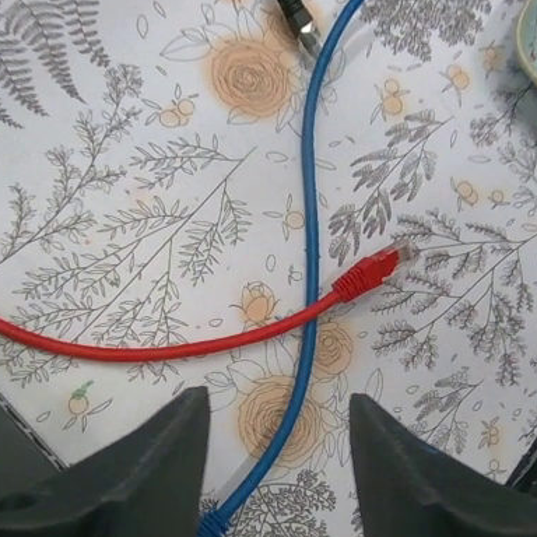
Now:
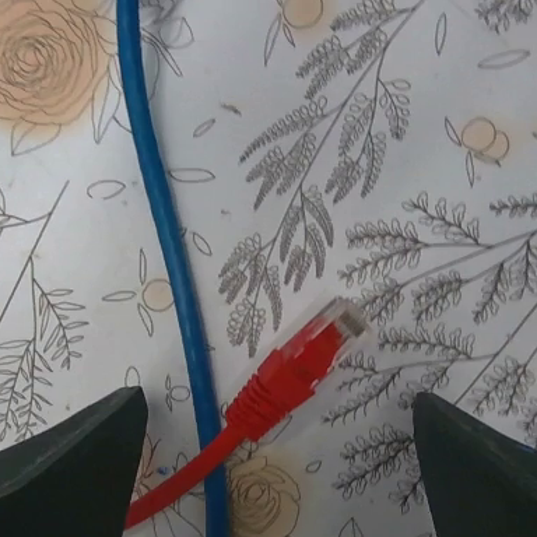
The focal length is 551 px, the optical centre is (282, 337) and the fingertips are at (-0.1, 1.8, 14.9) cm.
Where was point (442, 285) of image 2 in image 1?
[439, 256]
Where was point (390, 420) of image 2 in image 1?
[406, 318]
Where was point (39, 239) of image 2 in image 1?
[233, 171]
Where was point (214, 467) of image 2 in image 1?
[314, 317]
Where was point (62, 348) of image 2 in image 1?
[233, 233]
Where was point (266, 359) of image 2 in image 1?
[360, 261]
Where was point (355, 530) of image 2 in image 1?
[379, 376]
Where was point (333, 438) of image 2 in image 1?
[375, 321]
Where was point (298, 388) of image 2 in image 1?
[377, 278]
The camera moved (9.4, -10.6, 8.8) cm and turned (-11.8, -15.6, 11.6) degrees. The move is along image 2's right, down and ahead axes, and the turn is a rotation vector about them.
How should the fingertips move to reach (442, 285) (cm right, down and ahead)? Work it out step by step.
Same point in image 1: (439, 256)
Lens distortion: small
Corrected for the turn = (439, 256) rotated by (11.8, 15.6, -11.6) degrees = (599, 62)
Disparity in y = 62 - 285 = -223 px
Pixels from centre = 62 - 337 = -275 px
Depth = (focal length * move down - pixels from centre * move ahead) / disparity = (551 * (-10.6) - (-275) * 8.8) / (-223) = (-5840.6 - (-2420)) / (-223) = -3420.6 / (-223) = 15.3 cm
Right of the camera = (x - centre x) * depth / focal length = (442 - 282) * 15.3 / 551 = 4.4 cm
Down from the camera = (y - centre y) * depth / focal length = (285 - 337) * 15.3 / 551 = -1.4 cm
From the fingertips = (right, down, depth) - fingertips = (4.4, -1.4, 15.3) - (-0.1, 1.8, 14.9) = (4.5, -3.2, 0.4) cm
Between the fingers? no
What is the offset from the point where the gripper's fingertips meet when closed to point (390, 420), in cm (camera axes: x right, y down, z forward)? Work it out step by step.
Same point in image 1: (406, 318)
Lens distortion: small
Corrected for the turn = (406, 318) rotated by (11.8, 15.6, -11.6) degrees = (566, 148)
Disparity in y = 148 - 420 = -272 px
Pixels from centre = 148 - 337 = -189 px
Depth = (focal length * move down - pixels from centre * move ahead) / disparity = (551 * (-10.6) - (-189) * 8.8) / (-272) = (-5840.6 - (-1663.2)) / (-272) = -4177.4 / (-272) = 15.4 cm
Right of the camera = (x - centre x) * depth / focal length = (390 - 282) * 15.4 / 551 = 3.0 cm
Down from the camera = (y - centre y) * depth / focal length = (420 - 337) * 15.4 / 551 = 2.3 cm
From the fingertips = (right, down, depth) - fingertips = (3.0, 2.3, 15.4) - (-0.1, 1.8, 14.9) = (3.1, 0.5, 0.5) cm
Between the fingers? maybe
